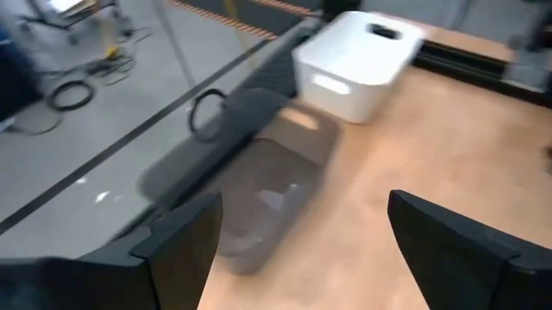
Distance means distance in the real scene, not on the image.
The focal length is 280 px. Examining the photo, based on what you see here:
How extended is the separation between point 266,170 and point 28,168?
1.728m

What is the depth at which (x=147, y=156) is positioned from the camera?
4.940 feet

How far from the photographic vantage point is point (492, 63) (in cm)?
49.1

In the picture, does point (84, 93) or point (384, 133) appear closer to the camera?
point (384, 133)

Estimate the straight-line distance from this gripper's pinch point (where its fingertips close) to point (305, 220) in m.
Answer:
0.229

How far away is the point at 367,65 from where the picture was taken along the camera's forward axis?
0.521 meters

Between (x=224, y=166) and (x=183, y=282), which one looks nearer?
(x=183, y=282)

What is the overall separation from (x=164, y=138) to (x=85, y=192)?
469mm

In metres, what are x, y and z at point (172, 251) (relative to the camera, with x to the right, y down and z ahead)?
(-0.026, 0.024, 0.069)

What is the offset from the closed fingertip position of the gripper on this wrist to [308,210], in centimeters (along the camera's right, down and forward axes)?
(2.6, 4.5, 22.9)

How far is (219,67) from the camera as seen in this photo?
2006 millimetres

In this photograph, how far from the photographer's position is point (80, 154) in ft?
5.039

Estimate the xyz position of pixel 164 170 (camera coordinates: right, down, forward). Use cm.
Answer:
(-11.8, 1.4, 28.9)

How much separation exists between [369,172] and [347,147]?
0.050 metres

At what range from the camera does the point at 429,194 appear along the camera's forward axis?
0.348 meters

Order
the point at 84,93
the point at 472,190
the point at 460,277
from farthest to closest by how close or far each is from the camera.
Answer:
the point at 84,93
the point at 472,190
the point at 460,277

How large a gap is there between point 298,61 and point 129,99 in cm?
175.2

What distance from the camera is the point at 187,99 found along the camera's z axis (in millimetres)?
1795

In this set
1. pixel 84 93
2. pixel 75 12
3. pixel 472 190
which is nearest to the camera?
pixel 472 190

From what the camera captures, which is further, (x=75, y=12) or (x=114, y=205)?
(x=75, y=12)

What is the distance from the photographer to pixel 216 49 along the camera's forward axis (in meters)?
2.163

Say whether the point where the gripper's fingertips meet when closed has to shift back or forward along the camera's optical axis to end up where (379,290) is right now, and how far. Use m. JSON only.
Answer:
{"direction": "forward", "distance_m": 0.169}

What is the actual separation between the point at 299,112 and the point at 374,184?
13.5cm

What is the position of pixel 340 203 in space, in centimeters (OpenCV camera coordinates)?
(7.6, 5.6, 34.4)

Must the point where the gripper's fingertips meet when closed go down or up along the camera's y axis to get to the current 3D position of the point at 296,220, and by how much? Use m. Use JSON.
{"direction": "down", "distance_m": 0.056}

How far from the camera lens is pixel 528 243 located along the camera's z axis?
65mm

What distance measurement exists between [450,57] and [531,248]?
564 millimetres
